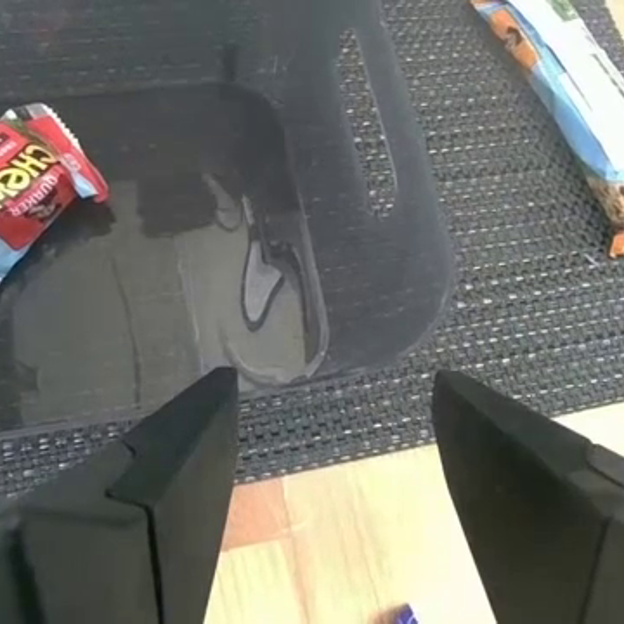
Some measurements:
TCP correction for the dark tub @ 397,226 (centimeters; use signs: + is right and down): [3, -1]
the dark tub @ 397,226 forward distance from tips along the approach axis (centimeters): 11
